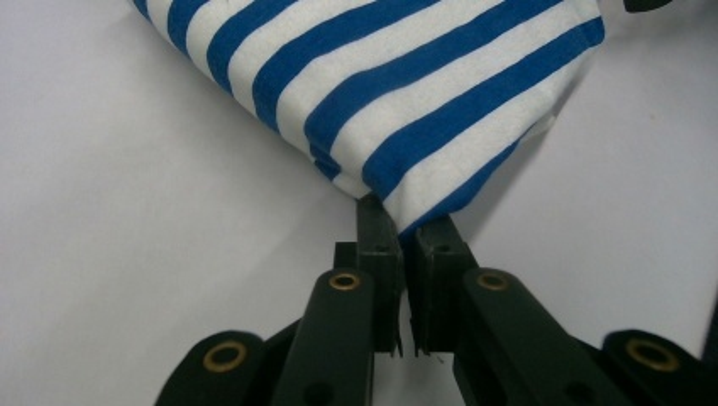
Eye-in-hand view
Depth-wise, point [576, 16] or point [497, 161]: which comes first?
point [497, 161]
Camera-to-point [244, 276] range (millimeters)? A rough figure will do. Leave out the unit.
107
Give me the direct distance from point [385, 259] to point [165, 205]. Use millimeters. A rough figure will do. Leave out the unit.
78
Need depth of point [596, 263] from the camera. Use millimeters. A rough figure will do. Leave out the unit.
117
